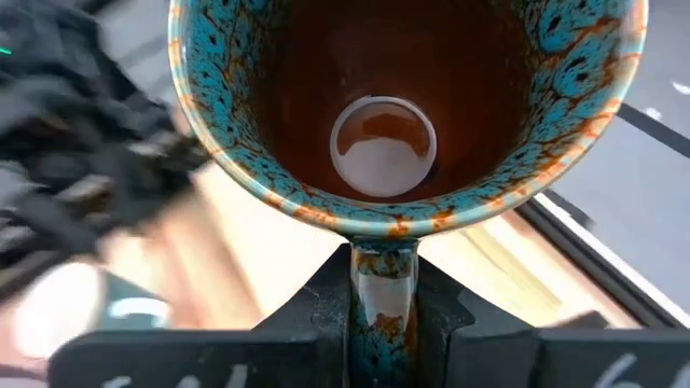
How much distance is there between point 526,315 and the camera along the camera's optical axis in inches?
14.31

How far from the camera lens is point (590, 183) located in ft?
4.119

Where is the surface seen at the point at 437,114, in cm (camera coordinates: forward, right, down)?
(14.2, 3.8, -3.3)

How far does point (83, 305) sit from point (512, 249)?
0.453 m

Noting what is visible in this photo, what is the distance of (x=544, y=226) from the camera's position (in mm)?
397

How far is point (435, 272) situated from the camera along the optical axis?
0.274ft

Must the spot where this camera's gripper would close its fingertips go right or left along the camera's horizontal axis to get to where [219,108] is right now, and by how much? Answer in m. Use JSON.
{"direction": "left", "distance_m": 0.040}

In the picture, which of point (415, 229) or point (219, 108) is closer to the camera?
point (415, 229)

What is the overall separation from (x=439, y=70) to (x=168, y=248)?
1.567 feet

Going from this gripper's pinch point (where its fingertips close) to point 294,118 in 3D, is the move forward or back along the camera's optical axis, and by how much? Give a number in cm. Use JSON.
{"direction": "forward", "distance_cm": 2.1}

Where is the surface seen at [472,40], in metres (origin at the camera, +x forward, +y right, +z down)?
(0.117, 0.043, -0.052)

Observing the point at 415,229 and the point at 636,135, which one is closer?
the point at 415,229

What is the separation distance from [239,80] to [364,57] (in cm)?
5.7

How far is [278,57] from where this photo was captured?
117 mm

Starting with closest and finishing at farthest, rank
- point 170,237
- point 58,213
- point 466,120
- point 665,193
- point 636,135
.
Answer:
point 466,120
point 58,213
point 170,237
point 665,193
point 636,135

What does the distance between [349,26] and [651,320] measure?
39.4 cm

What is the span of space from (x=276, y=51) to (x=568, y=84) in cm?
8.5

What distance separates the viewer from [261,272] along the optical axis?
1.307 ft

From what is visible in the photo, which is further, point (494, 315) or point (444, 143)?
point (444, 143)

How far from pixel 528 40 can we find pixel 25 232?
0.377 meters

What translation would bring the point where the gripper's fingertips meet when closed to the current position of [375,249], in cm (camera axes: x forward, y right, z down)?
(-3.3, -0.4, -0.7)

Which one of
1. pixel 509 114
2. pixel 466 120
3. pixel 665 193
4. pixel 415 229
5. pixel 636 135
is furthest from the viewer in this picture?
pixel 636 135

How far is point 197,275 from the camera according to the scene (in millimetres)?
465

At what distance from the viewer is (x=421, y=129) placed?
14.7 centimetres

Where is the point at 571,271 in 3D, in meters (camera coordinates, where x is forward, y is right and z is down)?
(0.373, 0.245, 0.080)

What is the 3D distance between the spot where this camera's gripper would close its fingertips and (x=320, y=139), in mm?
58

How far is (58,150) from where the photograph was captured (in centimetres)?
29.5
